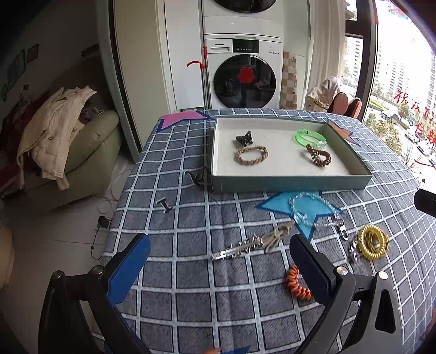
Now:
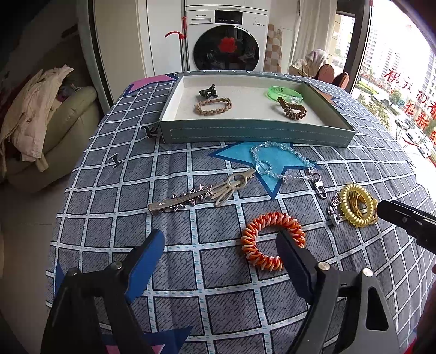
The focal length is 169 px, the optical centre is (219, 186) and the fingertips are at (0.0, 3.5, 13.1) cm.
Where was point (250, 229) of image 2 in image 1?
[293, 270]
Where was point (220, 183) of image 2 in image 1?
[268, 233]
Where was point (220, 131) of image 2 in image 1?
[263, 184]
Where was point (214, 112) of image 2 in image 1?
[254, 163]
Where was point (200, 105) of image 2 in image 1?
[240, 153]
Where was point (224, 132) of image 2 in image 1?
[266, 185]
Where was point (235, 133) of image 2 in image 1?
[275, 185]
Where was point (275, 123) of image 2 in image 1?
[309, 178]
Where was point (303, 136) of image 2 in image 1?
[329, 185]
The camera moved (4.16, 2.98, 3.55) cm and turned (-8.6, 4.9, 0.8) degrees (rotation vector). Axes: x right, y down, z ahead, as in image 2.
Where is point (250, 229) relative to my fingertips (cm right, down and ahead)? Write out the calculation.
Match in image 1: (293, 270)
Lens distortion: too large to triangulate
Estimated depth ≈ 13.4 cm
Right of the camera ≈ 2.5 cm
Down from the camera ≈ 3.6 cm
From the fingertips = (right, down, depth) - fingertips = (2.5, 3.6, 13.4) - (0.0, 3.5, 13.1) = (2.5, 0.1, 0.3) cm
Would closing now pinch that exact spot? maybe
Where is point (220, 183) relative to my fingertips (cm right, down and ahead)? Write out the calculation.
Match in image 1: (268, 233)
Lens distortion: too large to triangulate
Estimated depth ≈ 16.8 cm
Right of the camera = (x - centre x) * depth / focal length = (220 - 219) * 16.8 / 169 = 0.1 cm
Down from the camera = (y - centre y) * depth / focal length = (183 - 186) * 16.8 / 169 = -0.3 cm
From the fingertips = (right, down, depth) - fingertips = (0.1, -0.3, 16.8) - (0.0, 3.5, 13.1) = (0.1, -3.8, 3.7) cm
Would closing now pinch that exact spot? no
